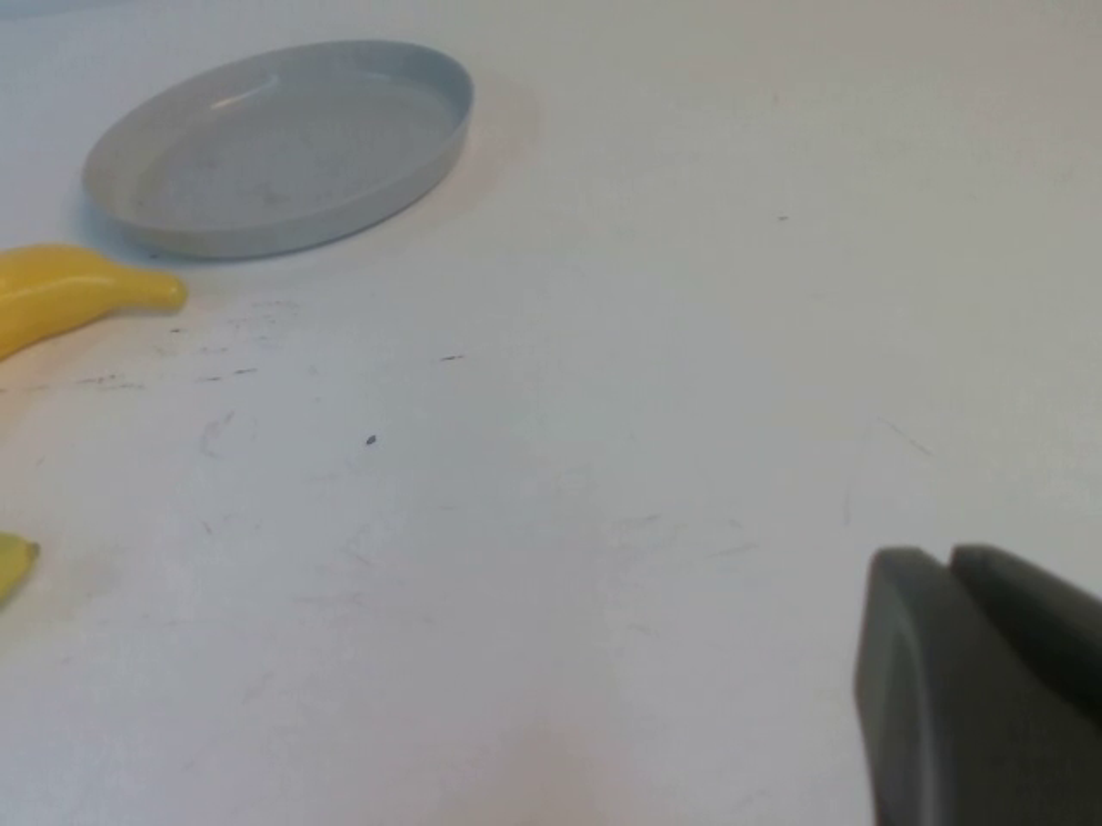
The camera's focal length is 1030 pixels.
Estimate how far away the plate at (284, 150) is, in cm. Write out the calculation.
Real span ≈ 17.7 cm
Edges: (91, 199), (471, 103)
Span in pixels = √((471 − 91)² + (199 − 103)²) = 392 px
Distance = focal length × real span / span in pixels = 1030 × 17.7 / 392 = 46.5 cm
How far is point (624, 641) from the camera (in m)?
0.27
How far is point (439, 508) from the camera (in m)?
0.31
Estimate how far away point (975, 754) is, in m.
0.07
